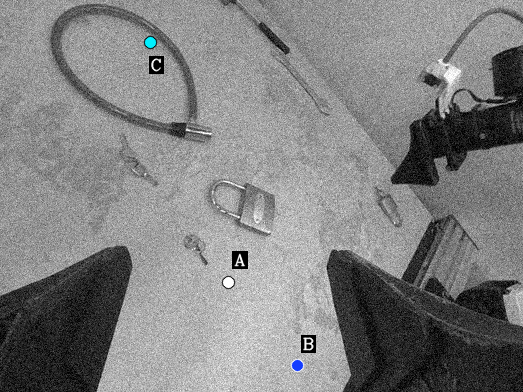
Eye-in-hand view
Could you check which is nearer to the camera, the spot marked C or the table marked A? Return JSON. {"result": "table marked A"}
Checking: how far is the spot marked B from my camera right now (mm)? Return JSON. {"result_mm": 459}
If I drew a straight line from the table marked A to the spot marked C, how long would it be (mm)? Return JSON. {"result_mm": 389}
